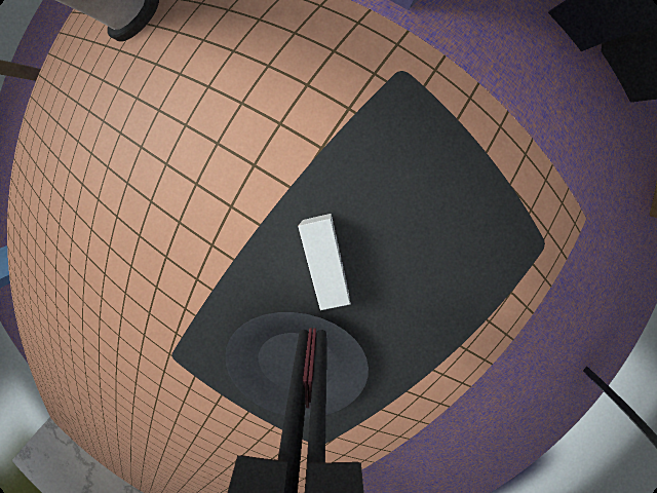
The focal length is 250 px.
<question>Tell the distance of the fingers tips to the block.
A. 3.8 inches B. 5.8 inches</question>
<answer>A</answer>
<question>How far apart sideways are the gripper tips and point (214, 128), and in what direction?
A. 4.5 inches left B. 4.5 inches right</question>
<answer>A</answer>
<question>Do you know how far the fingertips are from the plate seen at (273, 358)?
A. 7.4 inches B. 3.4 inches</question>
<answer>A</answer>
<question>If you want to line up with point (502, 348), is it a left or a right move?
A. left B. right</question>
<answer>B</answer>
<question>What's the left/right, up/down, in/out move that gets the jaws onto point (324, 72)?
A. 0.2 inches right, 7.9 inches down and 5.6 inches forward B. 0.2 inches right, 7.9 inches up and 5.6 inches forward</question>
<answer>B</answer>
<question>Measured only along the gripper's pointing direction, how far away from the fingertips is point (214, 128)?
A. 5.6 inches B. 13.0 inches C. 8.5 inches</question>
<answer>A</answer>
